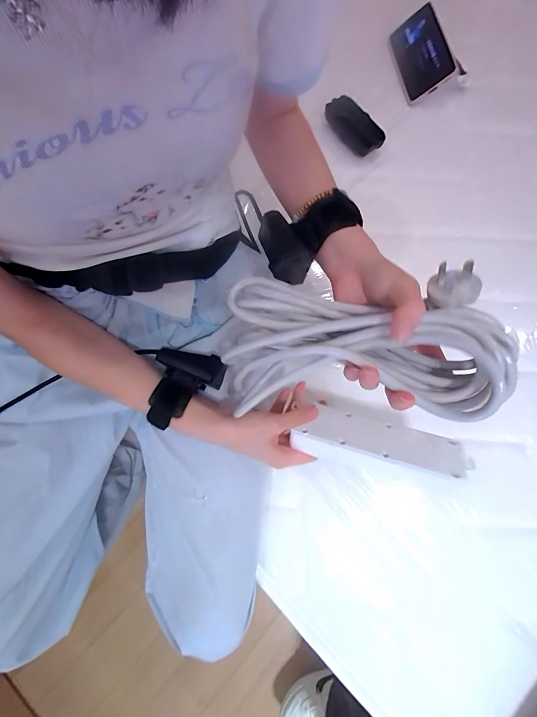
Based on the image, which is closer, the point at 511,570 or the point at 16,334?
the point at 16,334

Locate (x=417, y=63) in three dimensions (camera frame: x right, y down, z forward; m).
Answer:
(0.267, -0.529, 0.578)

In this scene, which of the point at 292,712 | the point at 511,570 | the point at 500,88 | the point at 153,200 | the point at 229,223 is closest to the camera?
the point at 153,200

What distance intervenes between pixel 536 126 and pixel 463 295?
0.627 metres

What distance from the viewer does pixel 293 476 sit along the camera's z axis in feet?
1.384

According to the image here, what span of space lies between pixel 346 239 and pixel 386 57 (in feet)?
1.956

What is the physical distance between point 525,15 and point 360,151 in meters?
0.538

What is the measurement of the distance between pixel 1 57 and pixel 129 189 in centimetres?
8.6

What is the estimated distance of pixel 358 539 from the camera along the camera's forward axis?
40.9 cm

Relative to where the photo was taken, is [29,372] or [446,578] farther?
[446,578]

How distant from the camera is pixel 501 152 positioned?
0.569 meters

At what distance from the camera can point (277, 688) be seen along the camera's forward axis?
0.772m

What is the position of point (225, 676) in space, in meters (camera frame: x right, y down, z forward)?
(-0.105, 0.784, 0.797)

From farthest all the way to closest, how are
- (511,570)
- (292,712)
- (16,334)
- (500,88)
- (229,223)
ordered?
(292,712)
(500,88)
(511,570)
(229,223)
(16,334)

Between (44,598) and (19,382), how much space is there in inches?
10.58

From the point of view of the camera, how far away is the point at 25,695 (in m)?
0.743

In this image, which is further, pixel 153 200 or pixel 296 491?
pixel 296 491

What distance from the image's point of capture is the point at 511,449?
0.435m

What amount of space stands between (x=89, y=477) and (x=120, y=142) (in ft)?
1.230

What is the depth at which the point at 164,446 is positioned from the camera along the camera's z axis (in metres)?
0.382

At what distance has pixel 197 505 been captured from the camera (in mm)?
361

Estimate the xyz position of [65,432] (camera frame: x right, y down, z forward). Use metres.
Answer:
(-0.243, 0.089, 0.385)

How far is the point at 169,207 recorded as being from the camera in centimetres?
26.6
